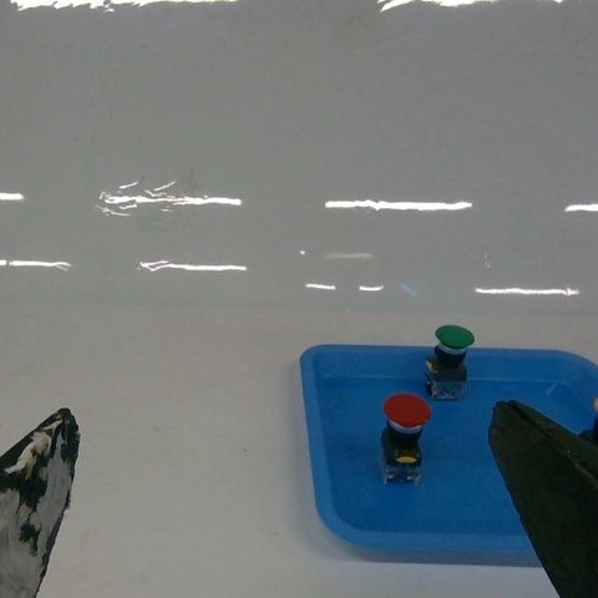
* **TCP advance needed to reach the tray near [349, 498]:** 8.0 inches
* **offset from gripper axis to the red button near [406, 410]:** right by 5.0 inches; down by 8.1 inches
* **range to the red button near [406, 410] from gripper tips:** 13.2 inches
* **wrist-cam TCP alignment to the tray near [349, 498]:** right by 3.3 inches; down by 11.0 inches
